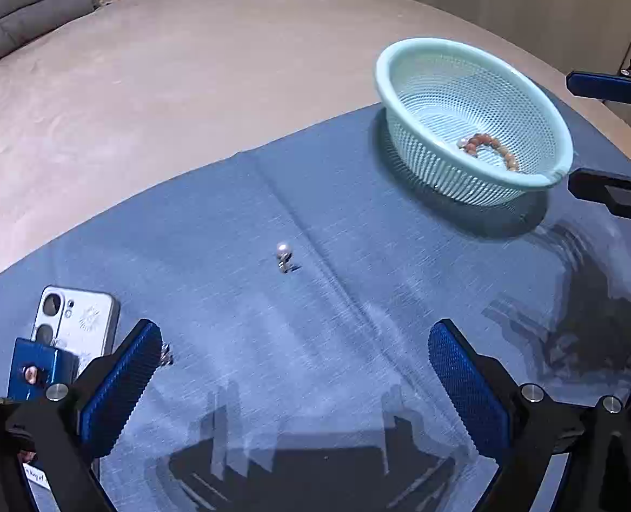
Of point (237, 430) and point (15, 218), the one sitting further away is point (15, 218).
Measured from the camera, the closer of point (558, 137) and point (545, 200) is point (558, 137).
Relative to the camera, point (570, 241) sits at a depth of 26 cm.
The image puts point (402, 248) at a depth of 25 cm.
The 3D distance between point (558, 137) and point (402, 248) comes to 20 cm.
